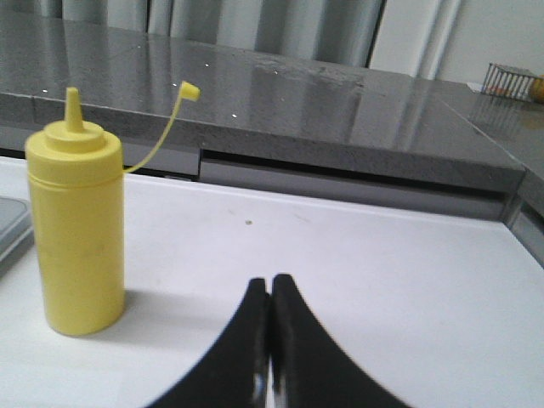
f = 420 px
Question: Which is the more distant of the surface at 29,354 and the surface at 45,95?
Answer: The surface at 45,95.

Question: Looking at this photo, is the bottle or the surface at 175,39 farther from where the picture was taken?
Answer: The surface at 175,39.

